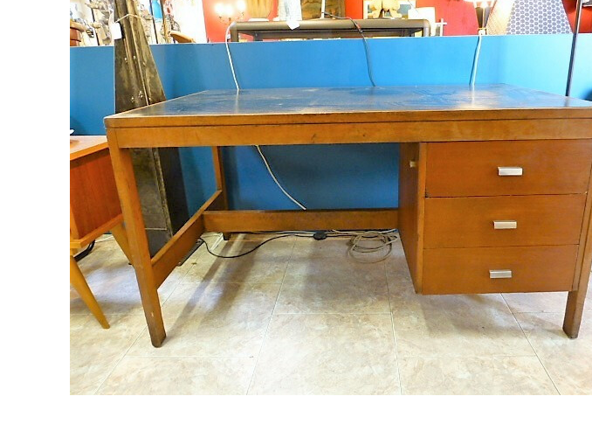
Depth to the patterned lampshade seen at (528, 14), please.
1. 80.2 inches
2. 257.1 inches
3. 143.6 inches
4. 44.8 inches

1

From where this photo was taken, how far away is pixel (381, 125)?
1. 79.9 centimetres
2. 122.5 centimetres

2

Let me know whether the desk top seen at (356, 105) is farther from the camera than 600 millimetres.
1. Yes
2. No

1

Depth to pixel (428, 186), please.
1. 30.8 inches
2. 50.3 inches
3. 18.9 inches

2

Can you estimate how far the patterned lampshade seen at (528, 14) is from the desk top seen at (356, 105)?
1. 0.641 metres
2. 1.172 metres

2

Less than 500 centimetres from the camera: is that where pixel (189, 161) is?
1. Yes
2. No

1

